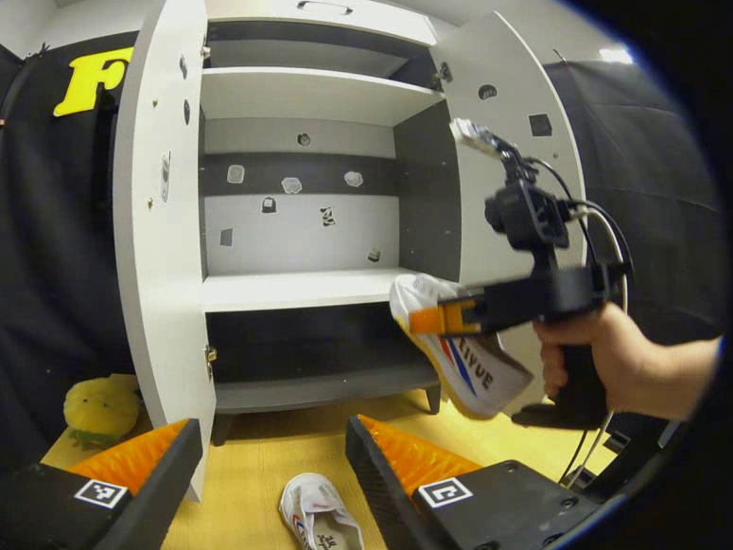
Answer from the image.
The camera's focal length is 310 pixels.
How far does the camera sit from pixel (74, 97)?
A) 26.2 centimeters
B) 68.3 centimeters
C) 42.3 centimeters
C) 42.3 centimeters
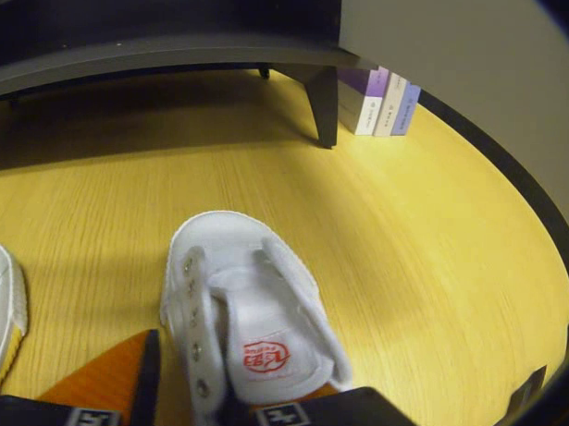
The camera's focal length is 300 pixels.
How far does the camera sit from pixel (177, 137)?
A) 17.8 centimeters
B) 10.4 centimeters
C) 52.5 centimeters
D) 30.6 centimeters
D) 30.6 centimeters
